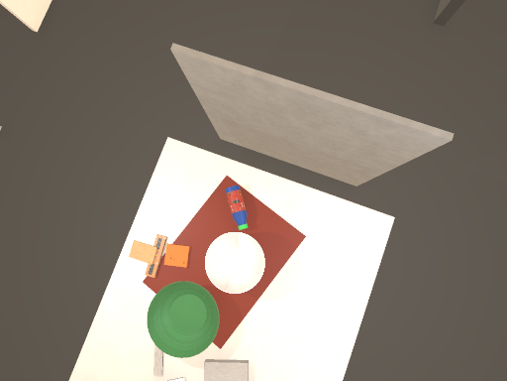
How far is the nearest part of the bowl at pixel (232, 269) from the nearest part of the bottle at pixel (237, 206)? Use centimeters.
1.8
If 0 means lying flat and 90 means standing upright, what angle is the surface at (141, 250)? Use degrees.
10
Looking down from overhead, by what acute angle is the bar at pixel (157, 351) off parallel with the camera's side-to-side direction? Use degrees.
90
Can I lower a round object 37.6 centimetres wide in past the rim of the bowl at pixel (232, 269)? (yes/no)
no
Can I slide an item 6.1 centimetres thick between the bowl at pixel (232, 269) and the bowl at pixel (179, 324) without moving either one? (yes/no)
no
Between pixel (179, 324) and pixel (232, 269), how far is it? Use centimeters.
23.6
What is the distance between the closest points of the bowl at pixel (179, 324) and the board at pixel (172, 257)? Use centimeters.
5.7
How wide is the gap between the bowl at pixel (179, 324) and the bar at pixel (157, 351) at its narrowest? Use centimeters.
3.7
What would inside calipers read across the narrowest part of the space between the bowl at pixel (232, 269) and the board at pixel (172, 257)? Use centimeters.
8.8
